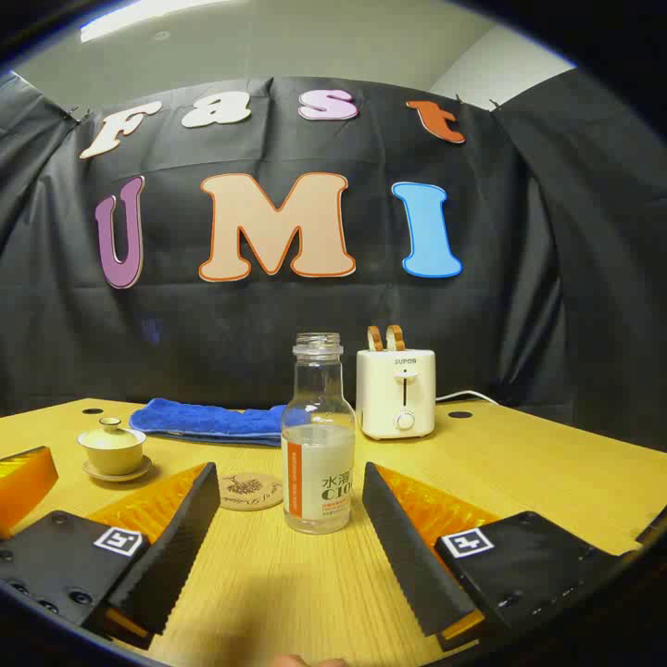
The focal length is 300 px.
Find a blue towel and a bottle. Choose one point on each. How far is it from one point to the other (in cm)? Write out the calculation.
Blue towel: pixel (167, 418), depth: about 48.0 cm
Bottle: pixel (319, 413), depth: about 22.0 cm
Gap across the image: about 26.9 cm
Depth gap = 48.0 - 22.0 = 26.0 cm
Straight-line distance = sqrt(gap across the image^2 + depth gap^2) = sqrt(26.9^2 + 26.0^2) = 37.4 cm
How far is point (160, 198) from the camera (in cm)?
61.4
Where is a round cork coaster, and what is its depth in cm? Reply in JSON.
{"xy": [253, 492], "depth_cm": 29.1}
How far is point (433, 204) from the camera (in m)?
0.618
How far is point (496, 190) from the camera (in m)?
0.626
